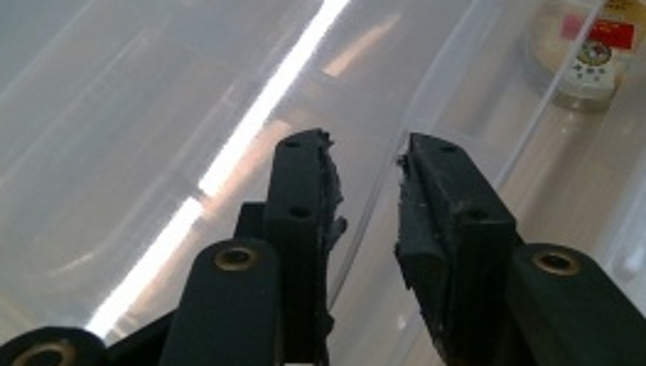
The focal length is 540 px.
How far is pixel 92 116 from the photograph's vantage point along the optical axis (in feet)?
0.959

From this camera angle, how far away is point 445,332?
0.084 meters

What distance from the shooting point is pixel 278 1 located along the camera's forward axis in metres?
0.312

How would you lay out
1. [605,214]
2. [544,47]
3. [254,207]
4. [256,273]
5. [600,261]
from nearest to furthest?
[256,273] → [254,207] → [600,261] → [605,214] → [544,47]

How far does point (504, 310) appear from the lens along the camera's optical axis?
0.260 feet

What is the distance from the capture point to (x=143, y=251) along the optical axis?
26.7 cm

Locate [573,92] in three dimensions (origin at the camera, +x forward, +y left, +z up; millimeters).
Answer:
(285, -136, 49)

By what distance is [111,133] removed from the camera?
28.9 cm

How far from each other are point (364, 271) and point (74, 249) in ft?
0.478

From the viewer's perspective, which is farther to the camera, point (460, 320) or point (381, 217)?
point (381, 217)

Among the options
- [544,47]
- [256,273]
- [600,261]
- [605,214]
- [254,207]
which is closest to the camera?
[256,273]

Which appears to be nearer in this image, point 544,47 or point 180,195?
point 180,195

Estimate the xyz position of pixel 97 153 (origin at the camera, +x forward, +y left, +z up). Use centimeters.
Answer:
(28.5, 12.1, 1.6)

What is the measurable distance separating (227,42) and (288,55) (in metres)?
0.037

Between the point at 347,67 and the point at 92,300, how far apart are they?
7.03 inches

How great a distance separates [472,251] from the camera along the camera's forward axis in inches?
3.06

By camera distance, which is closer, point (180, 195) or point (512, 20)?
point (180, 195)

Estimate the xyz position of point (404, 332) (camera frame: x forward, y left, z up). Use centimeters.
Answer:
(25.6, -3.8, -7.0)

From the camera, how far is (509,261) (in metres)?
0.078

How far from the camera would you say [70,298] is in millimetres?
261

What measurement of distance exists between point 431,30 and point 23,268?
252 mm

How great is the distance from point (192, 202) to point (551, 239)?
18.2 cm

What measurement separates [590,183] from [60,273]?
27.4cm
